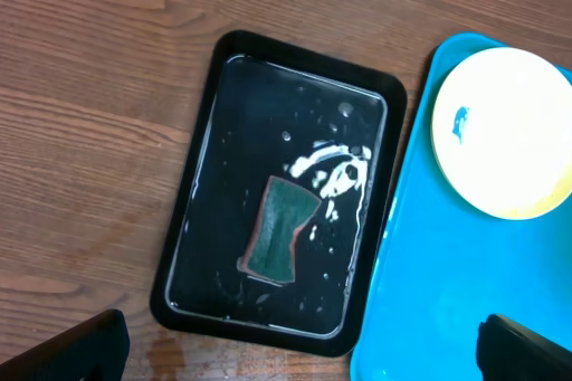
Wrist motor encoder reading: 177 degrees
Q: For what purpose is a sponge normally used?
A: Cleaning and scrubbing surfaces or dishes.
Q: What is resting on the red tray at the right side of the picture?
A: The tray at the right is blue rather than red, and a round, pale plate-like object rests on it.
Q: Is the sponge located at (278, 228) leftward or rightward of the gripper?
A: Left.
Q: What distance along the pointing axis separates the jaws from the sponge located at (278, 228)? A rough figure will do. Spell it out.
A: Twenty-four centimetres.
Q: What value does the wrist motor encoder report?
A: 177 degrees.
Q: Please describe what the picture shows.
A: A wooden surface holds a black tray containing liquid and a green scouring sponge, beside a blue tray bearing a round, pale plate-like object, with two dark gripper fingers visible at the lower edges.
